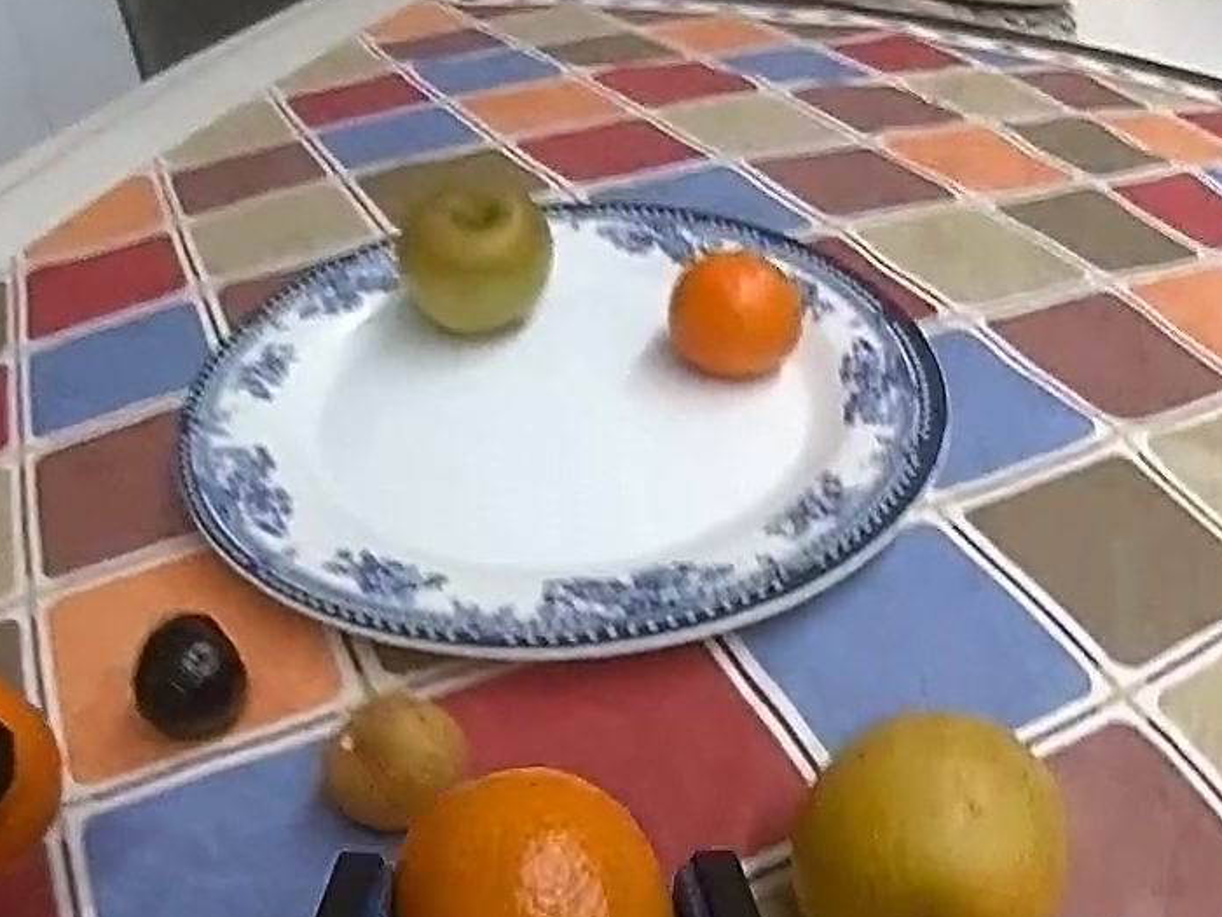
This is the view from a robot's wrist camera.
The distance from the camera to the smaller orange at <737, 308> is 29cm.
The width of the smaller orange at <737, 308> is 4cm.
